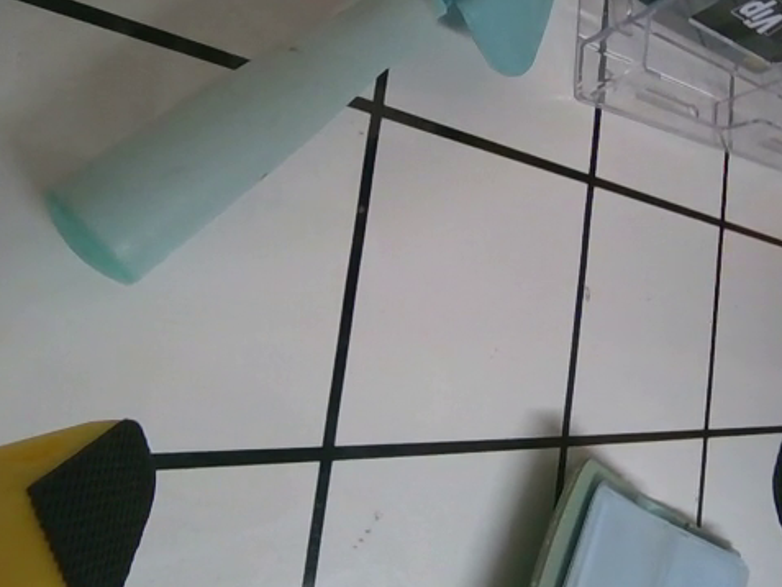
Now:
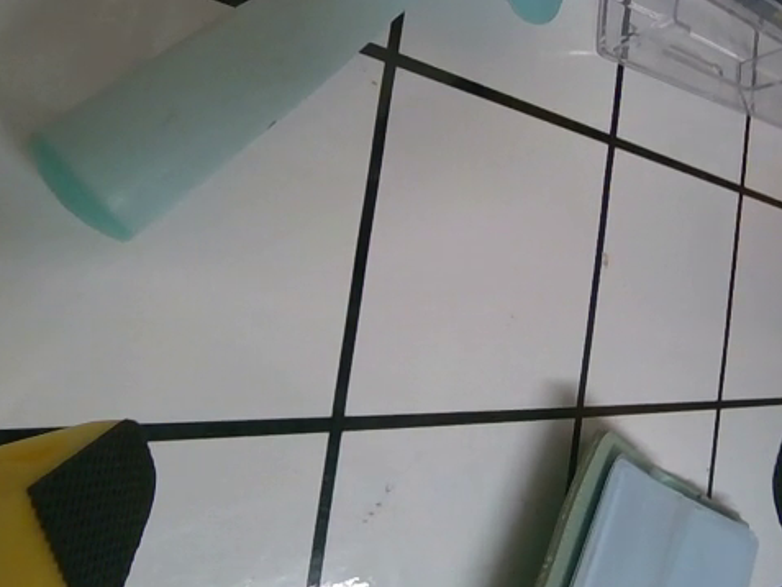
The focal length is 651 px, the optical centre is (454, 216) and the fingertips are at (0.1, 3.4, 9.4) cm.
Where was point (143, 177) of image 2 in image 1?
[146, 227]
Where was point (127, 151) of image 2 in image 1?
[132, 204]
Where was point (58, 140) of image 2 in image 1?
[70, 195]
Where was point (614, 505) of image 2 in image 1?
[598, 532]
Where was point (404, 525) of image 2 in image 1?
[393, 551]
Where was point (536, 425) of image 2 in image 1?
[521, 454]
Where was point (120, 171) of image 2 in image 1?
[126, 221]
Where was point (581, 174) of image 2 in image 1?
[561, 212]
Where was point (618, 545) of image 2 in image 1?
[604, 572]
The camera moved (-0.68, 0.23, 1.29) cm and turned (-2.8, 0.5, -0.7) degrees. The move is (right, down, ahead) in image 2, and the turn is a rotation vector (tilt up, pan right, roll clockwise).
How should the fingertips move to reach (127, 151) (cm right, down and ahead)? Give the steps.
In image 1: (132, 204)
Lens distortion: small
Without the rotation = (132, 204) rotated by (2.8, -0.5, 0.7) degrees = (125, 168)
Disparity in y = 168 - 151 = 17 px
Pixels from centre = 168 - 216 = -48 px
Depth = (focal length * move down - pixels from centre * move ahead) / disparity = (651 * 0.23 - (-48) * 1.29) / 17 = (149.73 - (-61.92)) / 17 = 211.65 / 17 = 12.5 cm
Right of the camera = (x - centre x) * depth / focal length = (127 - 454) * 12.5 / 651 = -6.3 cm
Down from the camera = (y - centre y) * depth / focal length = (151 - 216) * 12.5 / 651 = -1.2 cm
Offset = (right, down, depth) - fingertips = (-6.3, -1.2, 12.5) - (0.1, 3.4, 9.4) = (-6.4, -4.6, 3.1) cm
If I closed now, would that point be between the fingertips? no
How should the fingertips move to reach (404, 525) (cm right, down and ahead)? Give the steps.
In image 1: (393, 551)
Lens distortion: small
Without the rotation = (393, 551) rotated by (2.8, -0.5, 0.7) degrees = (385, 511)
Disparity in x = 385 - 404 = -19 px
Pixels from centre = 385 - 454 = -69 px
Depth = (focal length * move right - pixels from centre * move ahead) / disparity = (651 * (-0.68) - (-69) * 1.29) / (-19) = (-442.68 - (-89.01)) / (-19) = -353.67 / (-19) = 18.6 cm
Right of the camera = (x - centre x) * depth / focal length = (404 - 454) * 18.6 / 651 = -1.4 cm
Down from the camera = (y - centre y) * depth / focal length = (525 - 216) * 18.6 / 651 = 8.8 cm
Offset = (right, down, depth) - fingertips = (-1.4, 8.8, 18.6) - (0.1, 3.4, 9.4) = (-1.5, 5.4, 9.2) cm
If I closed now, would that point be between the fingertips? no
